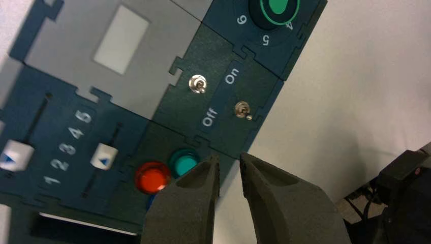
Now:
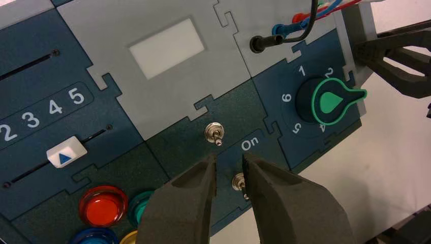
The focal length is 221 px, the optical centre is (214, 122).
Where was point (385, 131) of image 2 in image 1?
[370, 80]
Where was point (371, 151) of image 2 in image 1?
[358, 101]
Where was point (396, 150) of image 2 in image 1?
[383, 97]
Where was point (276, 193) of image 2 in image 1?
on the gripper
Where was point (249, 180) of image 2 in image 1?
on the gripper
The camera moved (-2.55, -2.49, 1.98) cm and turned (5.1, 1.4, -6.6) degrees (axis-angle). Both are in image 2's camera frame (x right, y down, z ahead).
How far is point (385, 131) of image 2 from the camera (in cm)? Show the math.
Same point in image 1: (370, 80)
Lens distortion: small
With the camera's turn undone = (370, 80) rotated by (-5.1, -1.4, 6.6) degrees = (363, 118)
Disparity in x = 363 - 385 = -22 px
Pixels from centre = 363 - 214 = 149 px
Depth = (focal length * move right - pixels from centre * move ahead) / disparity = (221 * (-2.55) - 149 * 1.98) / (-22) = (-563.55 - 295.02) / (-22) = -858.57 / (-22) = 39.0 cm
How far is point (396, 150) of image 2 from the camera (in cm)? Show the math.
Same point in image 1: (383, 97)
Lens distortion: small
With the camera's turn undone = (383, 97) rotated by (-5.1, -1.4, 6.6) degrees = (375, 136)
Disparity in x = 375 - 396 = -21 px
Pixels from centre = 375 - 214 = 161 px
Depth = (focal length * move right - pixels from centre * move ahead) / disparity = (221 * (-2.55) - 161 * 1.98) / (-21) = (-563.55 - 318.78) / (-21) = -882.33 / (-21) = 42.0 cm
